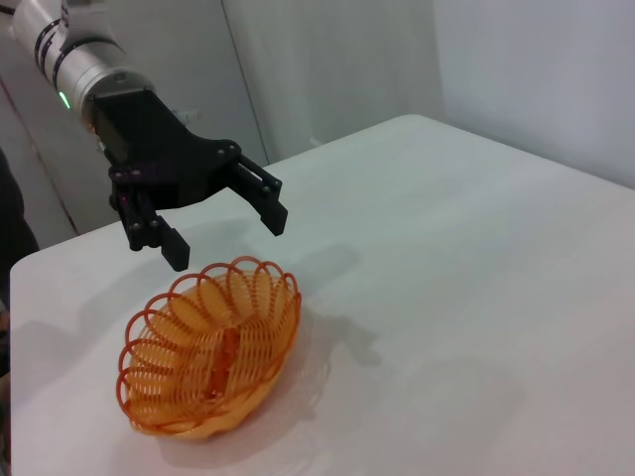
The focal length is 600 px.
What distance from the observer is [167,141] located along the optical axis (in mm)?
422

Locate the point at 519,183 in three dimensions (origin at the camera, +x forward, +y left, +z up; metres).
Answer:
(0.680, -0.220, 0.063)

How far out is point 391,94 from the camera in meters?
1.12

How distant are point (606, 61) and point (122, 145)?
0.48 m

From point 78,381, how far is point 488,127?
1.979 feet

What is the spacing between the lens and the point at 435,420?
1.358 feet

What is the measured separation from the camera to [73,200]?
206.7cm

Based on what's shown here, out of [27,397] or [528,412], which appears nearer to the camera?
[528,412]

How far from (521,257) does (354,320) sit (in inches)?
6.64

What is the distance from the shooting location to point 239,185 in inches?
17.15

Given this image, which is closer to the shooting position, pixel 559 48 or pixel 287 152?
pixel 559 48

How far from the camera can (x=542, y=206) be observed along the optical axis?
0.63 meters

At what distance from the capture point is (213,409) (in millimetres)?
400

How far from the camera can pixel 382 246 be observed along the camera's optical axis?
0.62 metres

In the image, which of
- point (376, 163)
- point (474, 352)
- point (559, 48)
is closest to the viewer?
point (474, 352)

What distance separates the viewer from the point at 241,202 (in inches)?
30.51

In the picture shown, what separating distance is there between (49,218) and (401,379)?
1911mm

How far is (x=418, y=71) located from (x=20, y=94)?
1.39m

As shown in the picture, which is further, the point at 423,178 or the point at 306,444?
the point at 423,178

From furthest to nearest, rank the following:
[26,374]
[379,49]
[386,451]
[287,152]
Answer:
[287,152] → [379,49] → [26,374] → [386,451]

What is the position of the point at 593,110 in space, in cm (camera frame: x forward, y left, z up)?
(65.2, -29.0, 13.9)

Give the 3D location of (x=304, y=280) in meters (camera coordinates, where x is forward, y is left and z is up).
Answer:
(0.593, 0.020, -0.040)

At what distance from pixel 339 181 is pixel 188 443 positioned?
0.42 meters
